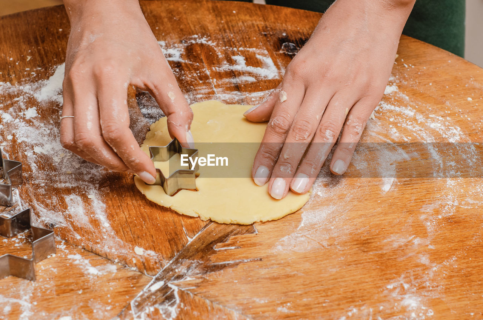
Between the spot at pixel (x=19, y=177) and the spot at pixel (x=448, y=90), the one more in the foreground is the spot at pixel (x=19, y=177).
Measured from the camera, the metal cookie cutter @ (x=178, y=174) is 413 mm away.
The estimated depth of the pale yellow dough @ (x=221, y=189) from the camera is 425 mm.
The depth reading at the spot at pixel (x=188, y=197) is 416 mm.
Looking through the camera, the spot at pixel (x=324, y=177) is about 438 mm away.
